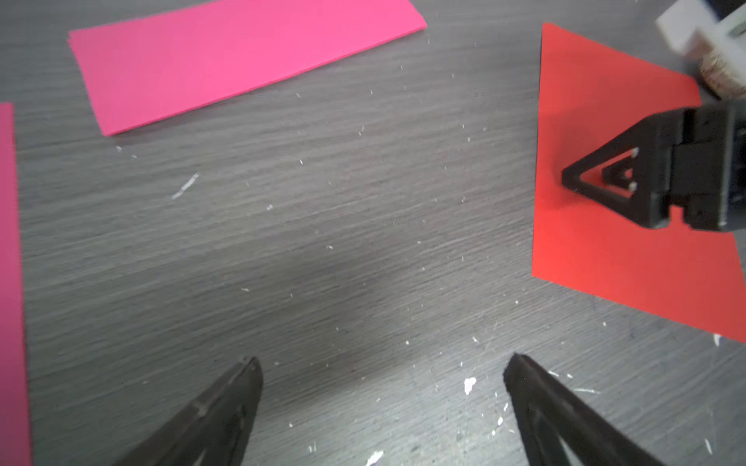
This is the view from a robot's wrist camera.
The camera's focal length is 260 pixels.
the red paper at pixel (669,272) forward separation from the jaw tips along the approach axis (inches)	4.9
the red paper at pixel (669,272) horizontal side vs hand	right
